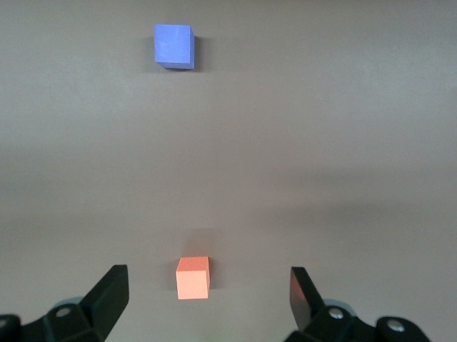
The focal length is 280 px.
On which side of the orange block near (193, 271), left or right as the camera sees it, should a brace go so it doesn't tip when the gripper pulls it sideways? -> Right.
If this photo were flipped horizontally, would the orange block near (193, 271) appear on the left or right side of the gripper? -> Right.
